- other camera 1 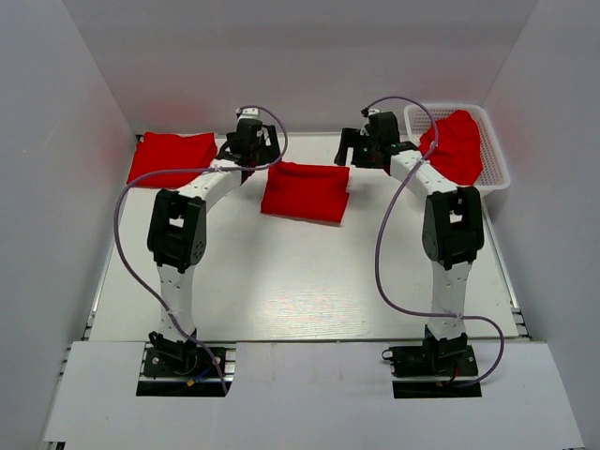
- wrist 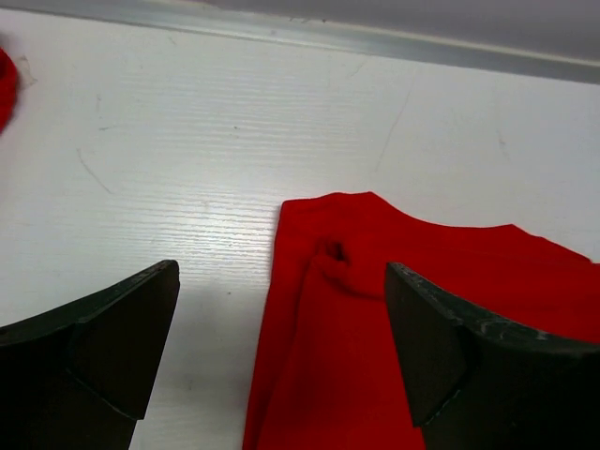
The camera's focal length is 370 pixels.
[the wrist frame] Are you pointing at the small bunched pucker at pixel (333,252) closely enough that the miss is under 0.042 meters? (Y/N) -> N
